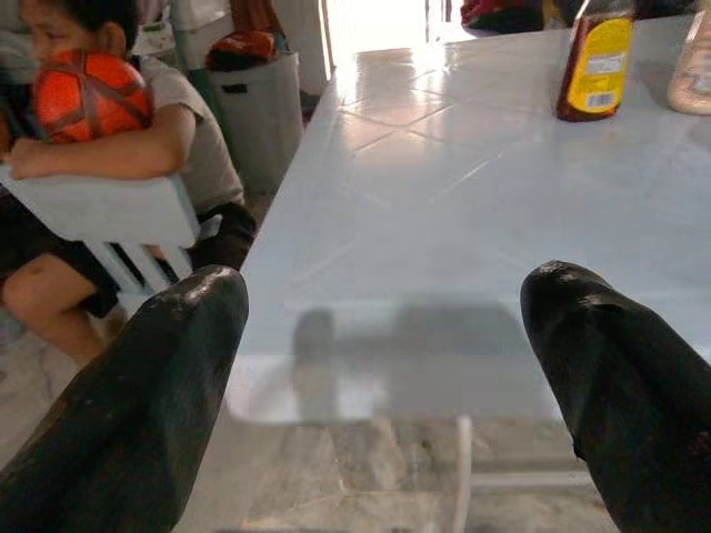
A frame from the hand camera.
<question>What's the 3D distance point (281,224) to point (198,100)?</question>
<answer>65.5 centimetres</answer>
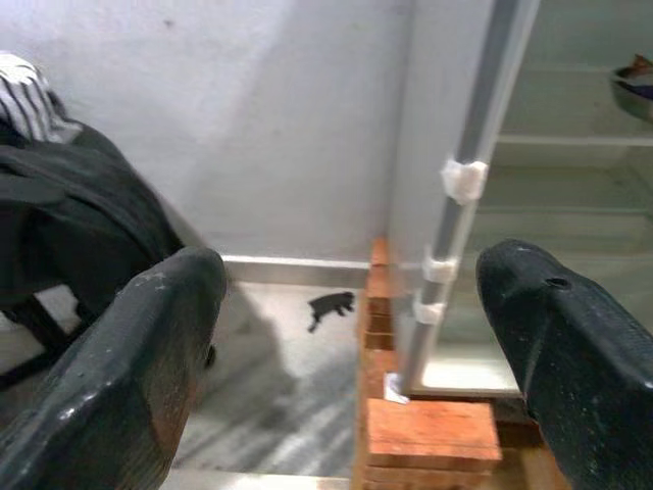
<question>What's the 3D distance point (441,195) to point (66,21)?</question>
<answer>75.0 centimetres</answer>
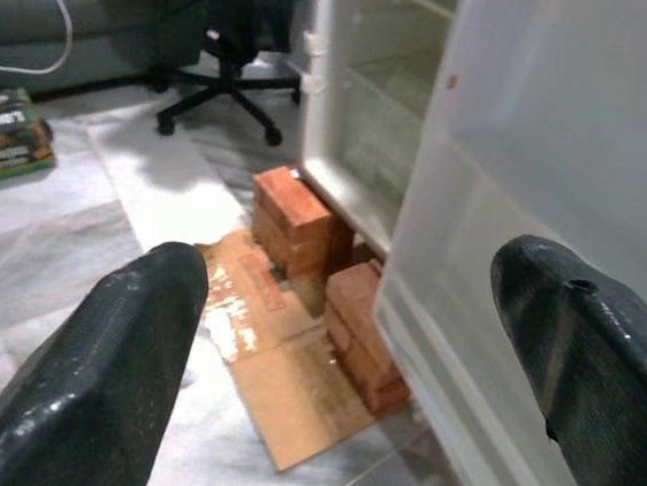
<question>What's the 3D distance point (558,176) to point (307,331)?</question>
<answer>70.0 centimetres</answer>
